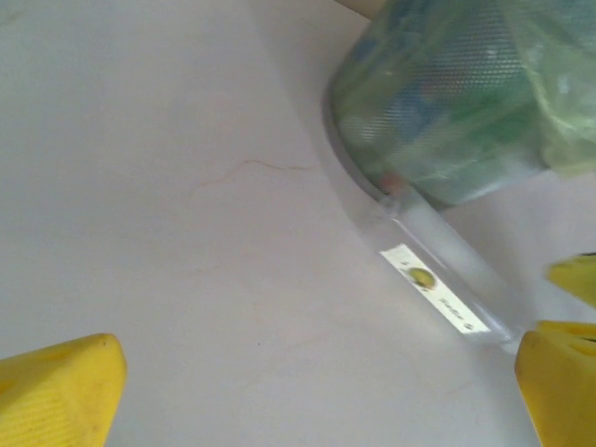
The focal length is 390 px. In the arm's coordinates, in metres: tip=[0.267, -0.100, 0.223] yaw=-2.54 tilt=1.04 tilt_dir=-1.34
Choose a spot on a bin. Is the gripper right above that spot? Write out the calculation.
Bin: at (442, 89)
Spot straight below the gripper: (151, 391)
Gap right in the image ~ 0.152 m
Gap up in the image ~ 0.210 m
Image right, in the arm's axes = (cos(yaw), sin(yaw)) = (cos(-2.54), sin(-2.54)) = (-0.824, -0.566)
Image up, in the arm's axes = (-sin(yaw), cos(yaw)) = (0.566, -0.824)
Move = gap right * image right + gap up * image up = 0.152 * (-0.824, -0.566) + 0.210 * (0.566, -0.824) = (-0.006, -0.259) m
New position = tip + move = (0.267, -0.100) + (-0.006, -0.259) = (0.261, -0.359) m
Length of the move = sqrt((-0.006)**2 + (-0.259)**2) = 0.259 m
Lined up (within 0.02 m)? 0.259 >= 0.02, so no
